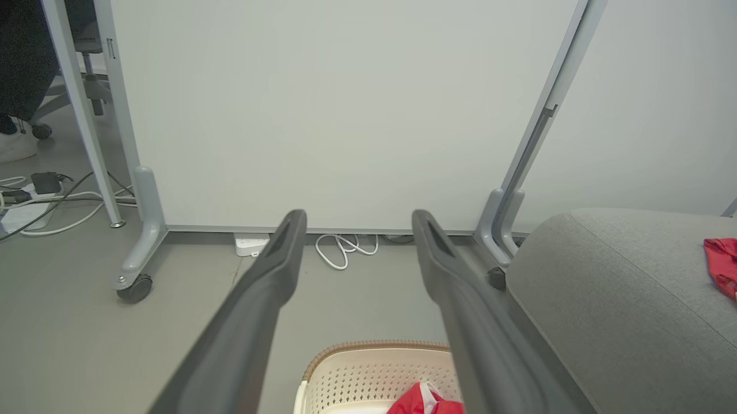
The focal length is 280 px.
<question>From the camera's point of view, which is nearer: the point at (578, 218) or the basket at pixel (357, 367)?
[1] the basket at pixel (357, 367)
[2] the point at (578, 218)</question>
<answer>[1] the basket at pixel (357, 367)</answer>
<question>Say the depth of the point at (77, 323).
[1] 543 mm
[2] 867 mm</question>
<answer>[1] 543 mm</answer>
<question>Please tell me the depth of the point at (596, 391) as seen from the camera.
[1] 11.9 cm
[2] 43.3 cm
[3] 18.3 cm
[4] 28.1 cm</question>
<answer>[2] 43.3 cm</answer>
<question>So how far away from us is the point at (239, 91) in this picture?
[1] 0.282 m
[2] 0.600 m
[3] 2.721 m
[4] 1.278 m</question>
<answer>[2] 0.600 m</answer>
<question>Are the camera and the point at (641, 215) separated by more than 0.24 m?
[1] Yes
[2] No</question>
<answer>[1] Yes</answer>
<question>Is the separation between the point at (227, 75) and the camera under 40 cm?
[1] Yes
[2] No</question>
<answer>[2] No</answer>
